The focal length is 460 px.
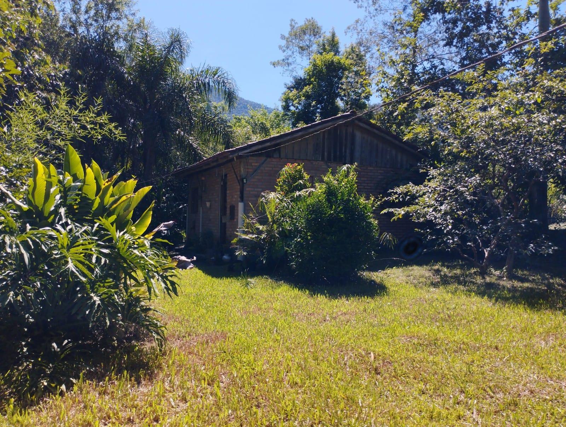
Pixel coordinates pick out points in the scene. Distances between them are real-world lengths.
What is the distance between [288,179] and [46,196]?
7.29m

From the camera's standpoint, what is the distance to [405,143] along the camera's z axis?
14.4m

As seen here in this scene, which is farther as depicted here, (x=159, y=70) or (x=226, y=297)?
(x=159, y=70)

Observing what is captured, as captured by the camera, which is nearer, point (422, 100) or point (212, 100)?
point (422, 100)

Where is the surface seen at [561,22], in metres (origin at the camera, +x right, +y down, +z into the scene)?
(8.49, -5.80, 13.99)

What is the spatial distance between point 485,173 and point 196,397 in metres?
8.31

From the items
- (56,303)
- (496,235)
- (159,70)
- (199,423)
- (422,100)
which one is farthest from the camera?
(159,70)

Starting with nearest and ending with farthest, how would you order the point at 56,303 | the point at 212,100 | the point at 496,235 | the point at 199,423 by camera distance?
1. the point at 199,423
2. the point at 56,303
3. the point at 496,235
4. the point at 212,100

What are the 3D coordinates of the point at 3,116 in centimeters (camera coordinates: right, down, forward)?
(-698, -242, 1146)

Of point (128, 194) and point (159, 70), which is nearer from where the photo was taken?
point (128, 194)

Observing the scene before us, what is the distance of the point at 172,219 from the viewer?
20094 mm

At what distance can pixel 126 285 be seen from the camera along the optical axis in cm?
500

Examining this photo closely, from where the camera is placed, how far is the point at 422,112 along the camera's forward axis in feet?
50.2

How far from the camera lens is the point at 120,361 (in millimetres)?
4816

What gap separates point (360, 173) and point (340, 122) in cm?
172

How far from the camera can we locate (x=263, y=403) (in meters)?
4.05

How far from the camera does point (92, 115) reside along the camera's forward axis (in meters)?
7.45

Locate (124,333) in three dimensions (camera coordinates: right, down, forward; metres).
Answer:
(-1.87, 1.41, 5.43)

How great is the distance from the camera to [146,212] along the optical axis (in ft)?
18.8

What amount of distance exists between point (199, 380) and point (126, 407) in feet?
2.51

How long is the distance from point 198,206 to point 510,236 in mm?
11429

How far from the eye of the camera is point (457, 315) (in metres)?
6.89

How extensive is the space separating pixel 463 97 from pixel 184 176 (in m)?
10.7
